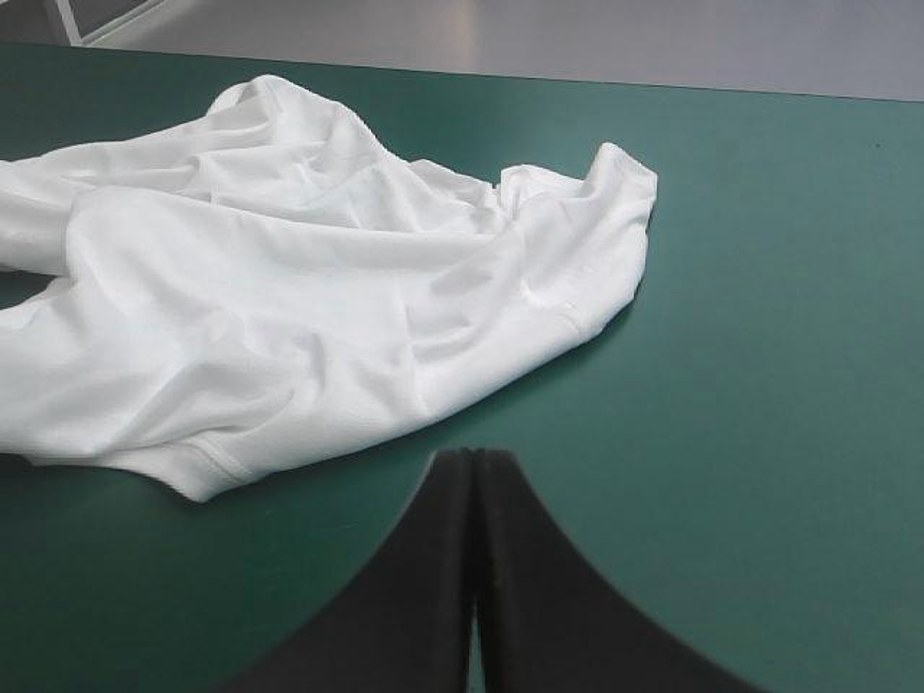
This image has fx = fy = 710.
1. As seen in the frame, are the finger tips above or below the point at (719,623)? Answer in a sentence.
The finger tips appear above the point at (719,623) in the frame.
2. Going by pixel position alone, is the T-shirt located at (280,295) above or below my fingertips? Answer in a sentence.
The T-shirt located at (280,295) appears above the fingertips in the image.
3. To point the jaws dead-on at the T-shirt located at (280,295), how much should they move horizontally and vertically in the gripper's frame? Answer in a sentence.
To line the gripper up with the T-shirt located at (280,295) in its own frame, it should move 11.1 cm to the left and 6.9 cm down.
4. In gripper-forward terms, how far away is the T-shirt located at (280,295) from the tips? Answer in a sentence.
Moving straight along its axis, the tool tip reaches the level of the T-shirt located at (280,295) after 30.4 cm.
